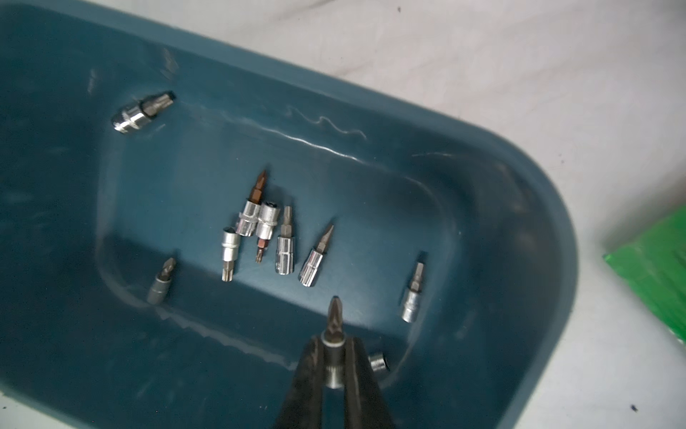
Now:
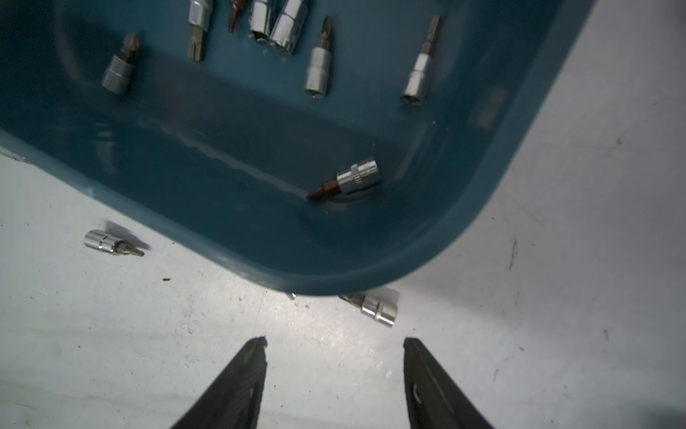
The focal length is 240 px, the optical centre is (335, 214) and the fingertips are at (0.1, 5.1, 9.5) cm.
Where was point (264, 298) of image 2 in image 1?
out of view
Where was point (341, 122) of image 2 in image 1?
[354, 324]
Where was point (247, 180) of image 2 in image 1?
[281, 370]
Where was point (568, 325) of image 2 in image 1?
out of view
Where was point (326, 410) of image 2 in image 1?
out of view
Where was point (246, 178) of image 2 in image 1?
[280, 369]
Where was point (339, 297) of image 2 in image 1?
out of view
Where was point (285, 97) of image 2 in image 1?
[302, 302]
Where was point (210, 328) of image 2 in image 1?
out of view
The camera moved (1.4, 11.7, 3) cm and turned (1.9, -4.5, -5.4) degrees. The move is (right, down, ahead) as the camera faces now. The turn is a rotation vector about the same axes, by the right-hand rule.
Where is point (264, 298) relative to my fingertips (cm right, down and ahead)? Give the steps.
Same point in image 1: out of view, so can't triangulate
Estimated depth ≈ 14.3 cm
Right of the camera ≈ -4.2 cm
Down from the camera ≈ 4.6 cm
From the fingertips = (right, down, depth) - fingertips = (-4.2, 4.6, 14.3) - (0.1, 5.1, 9.5) = (-4.3, -0.5, 4.8) cm
If I closed now, would that point be between the fingertips? no
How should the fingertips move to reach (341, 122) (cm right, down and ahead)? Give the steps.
Same point in image 1: (354, 324)
Lens distortion: small
Without the rotation = (354, 324) rotated by (-1.9, 4.5, 5.4) degrees = (362, 337)
Disparity in y = 337 - 122 = 215 px
Pixels from centre = 337 - 214 = 123 px
Depth = (focal length · move down - pixels from centre · move ahead) / disparity = (240 · 11.7 - 123 · 3) / 215 = (2808 - 369) / 215 = 2439 / 215 = 11.3 cm
Right of the camera ≈ 0.2 cm
Down from the camera ≈ -4.1 cm
From the fingertips = (right, down, depth) - fingertips = (0.2, -4.1, 11.3) - (0.1, 5.1, 9.5) = (0.1, -9.2, 1.8) cm
If I closed now, would that point be between the fingertips? no
